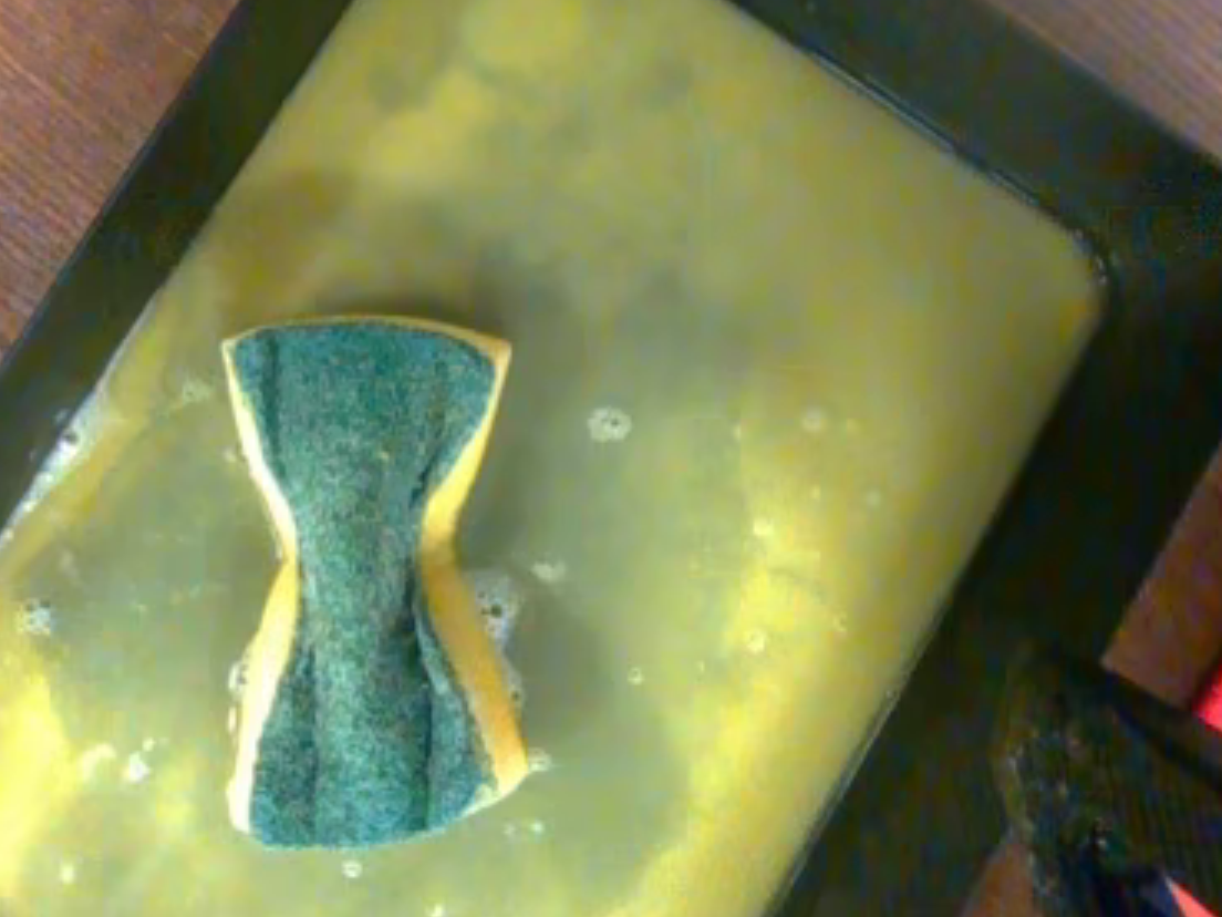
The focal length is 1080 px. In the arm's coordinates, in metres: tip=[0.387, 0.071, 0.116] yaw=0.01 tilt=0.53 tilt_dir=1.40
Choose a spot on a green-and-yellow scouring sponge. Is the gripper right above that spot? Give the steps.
Green-and-yellow scouring sponge: at (370, 573)
Where the gripper would land: (415, 558)
Offset right in the image ~ -0.007 m
Offset up in the image ~ -0.002 m
Image right, in the arm's axes = (cos(yaw), sin(yaw)) = (cos(0.01), sin(0.01)) = (1.000, 0.010)
Image up, in the arm's axes = (-sin(yaw), cos(yaw)) = (-0.010, 1.000)
Move = offset right * image right + offset up * image up = -0.007 * (1.000, 0.010) + (-0.002) * (-0.010, 1.000) = (-0.007, -0.002) m
Target = tip + move = (0.387, 0.071) + (-0.007, -0.002) = (0.380, 0.069) m
Distance to move = sqrt((-0.007)**2 + (-0.002)**2) = 0.007 m
Lined up (within 0.02 m)? 0.007 < 0.02, so yes
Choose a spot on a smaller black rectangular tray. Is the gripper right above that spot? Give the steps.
Smaller black rectangular tray: at (1140, 227)
Where the gripper would land: (415, 558)
Offset right in the image ~ 0.151 m
Offset up in the image ~ 0.063 m
Image right, in the arm's axes = (cos(yaw), sin(yaw)) = (cos(0.01), sin(0.01)) = (1.000, 0.010)
Image up, in the arm's axes = (-sin(yaw), cos(yaw)) = (-0.010, 1.000)
Move = offset right * image right + offset up * image up = 0.151 * (1.000, 0.010) + 0.063 * (-0.010, 1.000) = (0.150, 0.065) m
Target = tip + move = (0.387, 0.071) + (0.150, 0.065) = (0.537, 0.136) m
Distance to move = sqrt(0.150**2 + 0.065**2) = 0.163 m
Lined up (within 0.02 m)? 0.163 >= 0.02, so no
